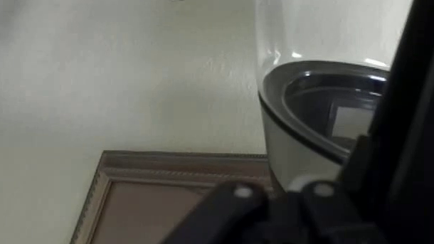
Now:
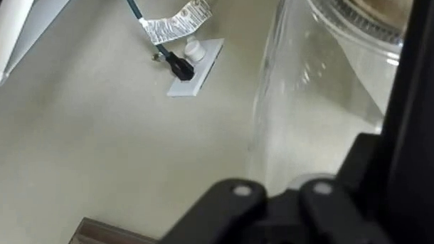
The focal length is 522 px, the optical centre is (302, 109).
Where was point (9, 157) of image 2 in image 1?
out of view
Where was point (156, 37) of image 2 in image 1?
out of view
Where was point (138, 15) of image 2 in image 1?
out of view
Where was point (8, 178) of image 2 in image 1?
out of view
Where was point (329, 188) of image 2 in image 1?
on the gripper
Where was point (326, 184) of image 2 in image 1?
on the gripper
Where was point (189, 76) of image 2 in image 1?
out of view
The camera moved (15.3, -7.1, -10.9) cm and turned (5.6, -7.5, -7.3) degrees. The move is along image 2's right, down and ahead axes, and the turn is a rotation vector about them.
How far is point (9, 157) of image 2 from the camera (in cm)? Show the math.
Same point in image 1: out of view, so can't triangulate
Depth by eye ≈ 101.8 cm
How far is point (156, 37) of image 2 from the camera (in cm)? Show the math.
Same point in image 1: out of view, so can't triangulate
Depth by eye ≈ 78.3 cm
